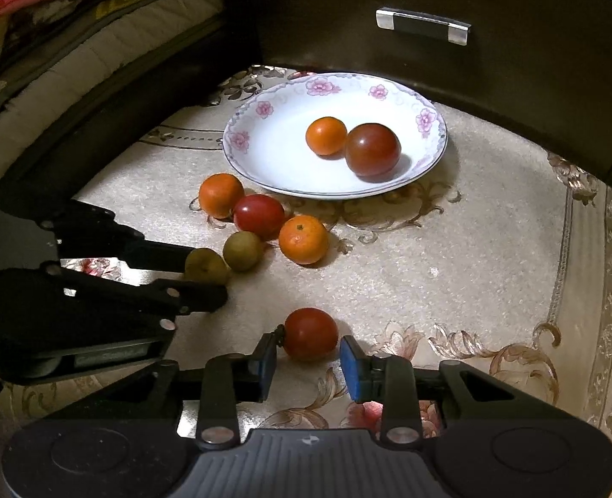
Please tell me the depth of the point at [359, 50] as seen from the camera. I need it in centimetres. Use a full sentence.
The estimated depth of the point at [359, 50] from the camera is 30.1 centimetres.
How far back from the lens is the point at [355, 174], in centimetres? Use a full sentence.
The camera sees the point at [355, 174] at a depth of 23.8 centimetres.
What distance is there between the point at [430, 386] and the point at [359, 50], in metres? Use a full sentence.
A string stretched from the point at [430, 386] to the point at [359, 50] would measure 0.344 metres.
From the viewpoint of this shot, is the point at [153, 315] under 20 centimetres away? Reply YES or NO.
YES.
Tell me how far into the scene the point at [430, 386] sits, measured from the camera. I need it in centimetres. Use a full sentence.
Seen from the camera, the point at [430, 386] lies at a depth of 8.0 centimetres.
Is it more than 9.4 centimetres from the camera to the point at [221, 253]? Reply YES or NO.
YES.
